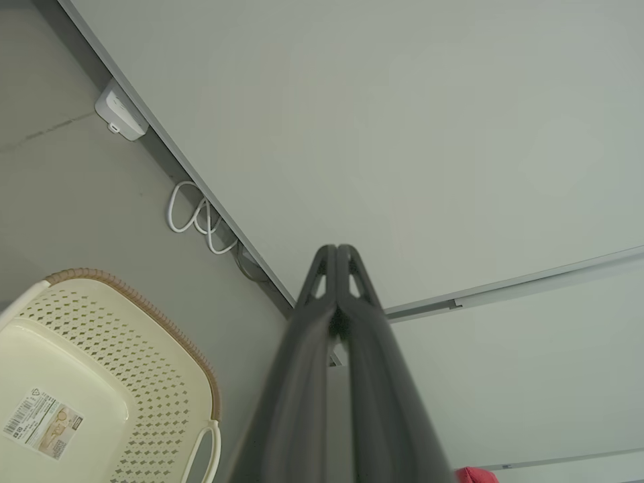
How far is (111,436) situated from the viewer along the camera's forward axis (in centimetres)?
47.9

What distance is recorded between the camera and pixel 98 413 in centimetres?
47.4

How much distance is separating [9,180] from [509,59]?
0.78m

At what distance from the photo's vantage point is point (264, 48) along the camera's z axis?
544mm

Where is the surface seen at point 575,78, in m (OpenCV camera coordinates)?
(0.429, -0.277, 0.505)

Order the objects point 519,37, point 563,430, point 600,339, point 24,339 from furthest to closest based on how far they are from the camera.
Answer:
1. point 563,430
2. point 600,339
3. point 519,37
4. point 24,339

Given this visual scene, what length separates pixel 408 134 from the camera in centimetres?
60.4

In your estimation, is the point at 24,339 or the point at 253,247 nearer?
the point at 24,339

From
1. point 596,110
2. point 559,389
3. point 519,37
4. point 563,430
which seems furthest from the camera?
point 563,430

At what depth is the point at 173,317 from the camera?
0.65m

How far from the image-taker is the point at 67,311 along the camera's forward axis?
424mm

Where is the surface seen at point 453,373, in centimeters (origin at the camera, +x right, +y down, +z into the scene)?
(43.3, 43.7, 106.5)

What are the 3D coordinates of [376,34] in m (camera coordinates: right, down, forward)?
(0.086, -0.335, 0.510)

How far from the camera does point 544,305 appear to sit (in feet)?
2.73

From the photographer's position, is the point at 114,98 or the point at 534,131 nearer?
the point at 534,131

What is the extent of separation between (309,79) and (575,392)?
128.3cm

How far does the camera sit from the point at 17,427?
15.25 inches

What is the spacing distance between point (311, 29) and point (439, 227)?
0.47 m

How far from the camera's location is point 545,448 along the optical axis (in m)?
1.31

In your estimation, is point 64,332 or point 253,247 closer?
point 64,332

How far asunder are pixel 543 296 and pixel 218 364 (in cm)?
81.1

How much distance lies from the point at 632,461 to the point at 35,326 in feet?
6.25

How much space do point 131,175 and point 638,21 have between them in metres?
0.92
